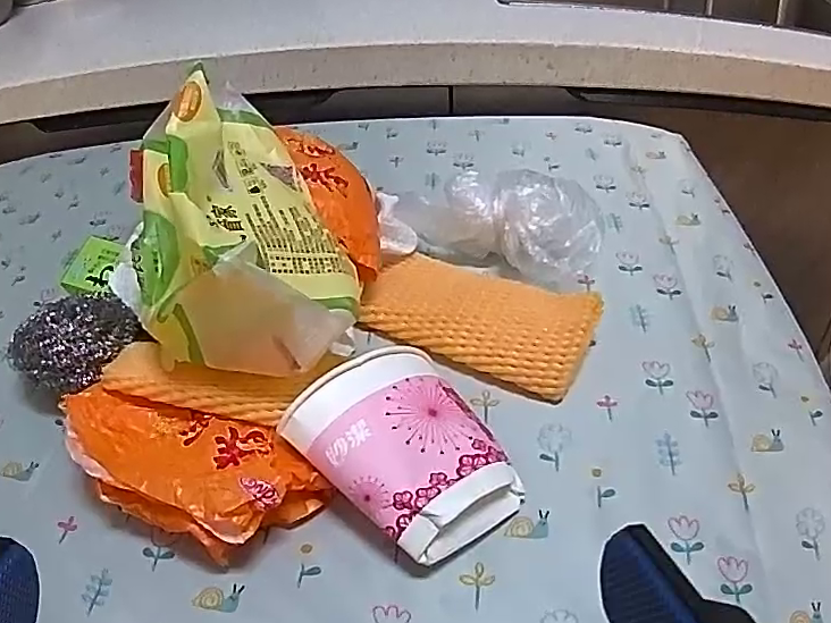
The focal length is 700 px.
In the image, which direction should the steel scourer be nudged to increase its distance from the pink cup, right or left?
Answer:
Left.
If this photo were flipped top-to-bottom, which side of the steel scourer would the pink cup be on: left or right?
Answer:
Right.
On a centred gripper, which side is a bumper pad against the green-yellow bag seen at (238, 255) least needed, right or left?
Answer:
Right.
